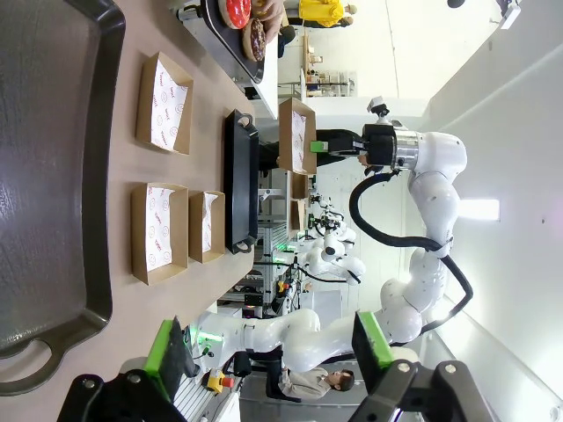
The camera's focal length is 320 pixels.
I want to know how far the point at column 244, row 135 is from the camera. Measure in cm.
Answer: The camera is 94.8 centimetres from the point at column 244, row 135.
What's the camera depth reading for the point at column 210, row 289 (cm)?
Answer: Maybe 75.4 centimetres.
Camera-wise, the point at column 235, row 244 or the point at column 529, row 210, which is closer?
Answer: the point at column 235, row 244
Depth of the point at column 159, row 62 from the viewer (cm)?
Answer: Depth: 44.3 centimetres.
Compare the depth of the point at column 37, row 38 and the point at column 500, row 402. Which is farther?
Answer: The point at column 500, row 402 is further away.
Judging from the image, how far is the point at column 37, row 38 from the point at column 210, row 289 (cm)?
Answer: Close to 64.9 centimetres.
